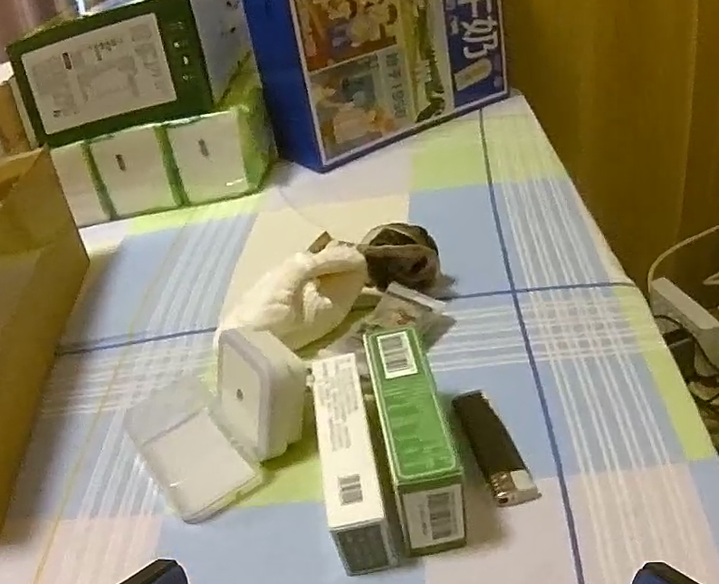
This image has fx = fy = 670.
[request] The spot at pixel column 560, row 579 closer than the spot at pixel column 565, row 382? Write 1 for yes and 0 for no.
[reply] 1
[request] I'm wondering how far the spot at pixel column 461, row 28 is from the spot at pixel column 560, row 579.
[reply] 24.3 inches
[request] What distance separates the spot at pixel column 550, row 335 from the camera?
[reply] 17.3 inches
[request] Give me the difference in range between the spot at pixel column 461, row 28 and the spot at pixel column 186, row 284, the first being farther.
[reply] 6.2 inches
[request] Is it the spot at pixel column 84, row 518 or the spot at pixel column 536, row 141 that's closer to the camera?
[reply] the spot at pixel column 84, row 518
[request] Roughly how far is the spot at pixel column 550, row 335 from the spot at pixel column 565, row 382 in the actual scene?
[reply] 1.9 inches
